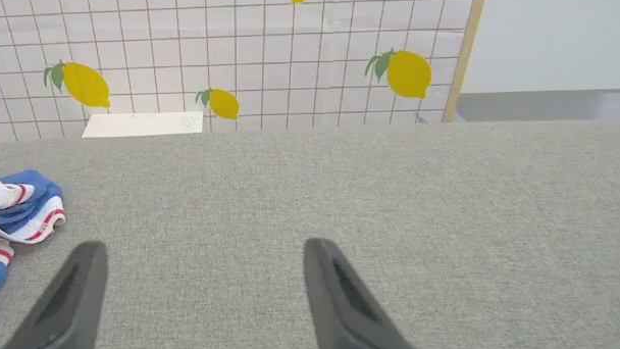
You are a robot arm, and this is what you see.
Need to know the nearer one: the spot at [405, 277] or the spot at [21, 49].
The spot at [405, 277].
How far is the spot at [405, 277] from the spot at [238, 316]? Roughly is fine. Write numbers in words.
Ten centimetres.
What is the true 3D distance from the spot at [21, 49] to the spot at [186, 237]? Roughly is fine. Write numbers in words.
Seventy-one centimetres.
